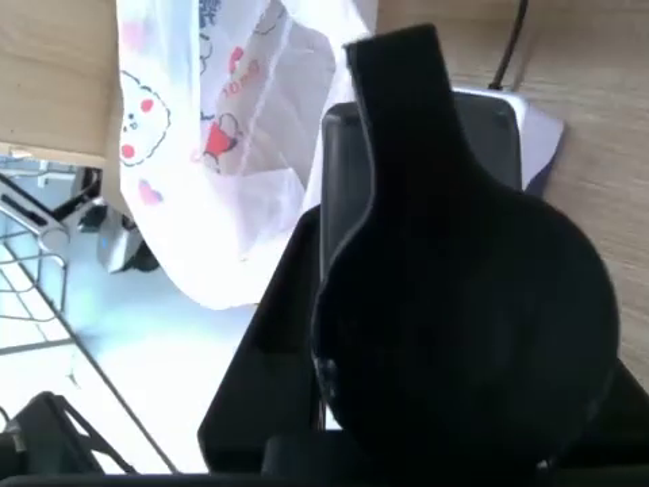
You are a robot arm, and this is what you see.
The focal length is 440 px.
[request] what is distance of the point at (x=43, y=299) to the camera
(in metres) Roughly is fine. Reply in plain English.
[reply] 3.1 meters or so.
[request] Camera-to-point at (x=162, y=180) range in metres? Roughly is fine. Reply in plain English.
[reply] Approximately 0.4 meters.
[request] Would you say the point at (x=68, y=268) or the point at (x=598, y=238) is farther from the camera? Reply in plain English.
[reply] The point at (x=68, y=268), I'd say.
[request] Which object, the point at (x=42, y=351) or the point at (x=25, y=254), has more distance to the camera? Reply in plain English.
[reply] Farther: the point at (x=25, y=254)
[request] Can you measure the point at (x=68, y=268) to the point at (x=598, y=238) in metres? Roughly is fine. Reply in plain English.
[reply] Straight line: 3.2 meters.
